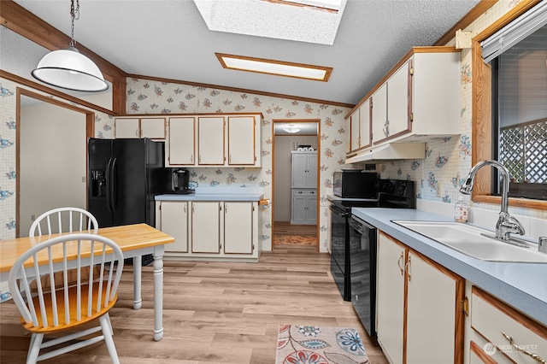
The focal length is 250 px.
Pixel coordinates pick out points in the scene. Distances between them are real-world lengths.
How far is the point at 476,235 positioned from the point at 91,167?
162 inches

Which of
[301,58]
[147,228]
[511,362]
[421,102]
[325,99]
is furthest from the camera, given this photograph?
[325,99]

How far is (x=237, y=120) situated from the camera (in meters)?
3.66

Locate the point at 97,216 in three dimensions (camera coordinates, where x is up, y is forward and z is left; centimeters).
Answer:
(-47, 332, 238)

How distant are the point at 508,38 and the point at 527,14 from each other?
129 millimetres

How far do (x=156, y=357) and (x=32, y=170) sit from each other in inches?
163

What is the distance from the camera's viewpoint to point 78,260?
52.2 inches

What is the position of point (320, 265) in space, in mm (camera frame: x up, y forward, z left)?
(-1143, 3377, -651)

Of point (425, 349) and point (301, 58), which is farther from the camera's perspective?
point (301, 58)

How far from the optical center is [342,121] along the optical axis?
156 inches

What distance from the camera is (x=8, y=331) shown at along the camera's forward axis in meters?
1.89

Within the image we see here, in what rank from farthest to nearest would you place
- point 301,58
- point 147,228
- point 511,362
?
1. point 301,58
2. point 147,228
3. point 511,362

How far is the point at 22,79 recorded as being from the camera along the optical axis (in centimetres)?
246

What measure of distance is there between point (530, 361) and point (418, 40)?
2208 mm

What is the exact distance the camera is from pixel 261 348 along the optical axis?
1739mm

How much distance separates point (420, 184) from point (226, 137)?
2.58m

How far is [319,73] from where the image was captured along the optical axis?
3012mm

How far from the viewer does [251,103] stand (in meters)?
4.00

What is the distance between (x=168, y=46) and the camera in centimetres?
283

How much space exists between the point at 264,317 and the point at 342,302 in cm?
78

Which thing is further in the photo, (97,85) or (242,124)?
(242,124)

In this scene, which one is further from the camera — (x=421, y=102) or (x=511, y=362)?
(x=421, y=102)

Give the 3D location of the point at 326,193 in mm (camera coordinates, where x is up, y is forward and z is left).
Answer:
(-187, 3996, -853)
